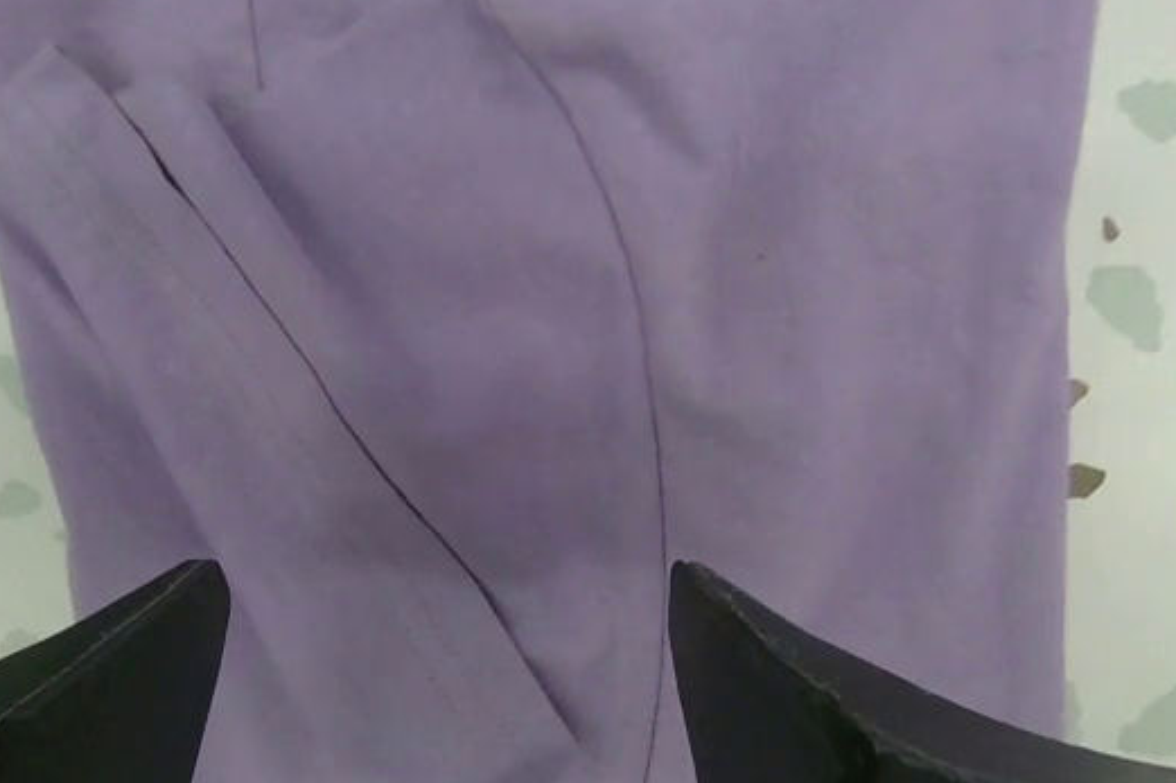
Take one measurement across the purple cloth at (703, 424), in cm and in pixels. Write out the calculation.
Real span ≈ 23.3 cm
Opposite edges: (37, 424), (1064, 424)
Span in pixels = 1064 - 37 = 1027 px
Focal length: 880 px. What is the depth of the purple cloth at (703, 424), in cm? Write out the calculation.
Distance from the camera = focal length * real span / span in pixels = 880 * 23.3 / 1027 = 20.0 cm
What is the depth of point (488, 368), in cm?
19.7
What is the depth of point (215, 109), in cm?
18.8
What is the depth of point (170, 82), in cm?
18.7
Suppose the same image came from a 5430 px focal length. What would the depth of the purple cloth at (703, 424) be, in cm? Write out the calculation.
Distance from the camera = focal length * real span / span in pixels = 5430 * 23.3 / 1027 = 123.2 cm
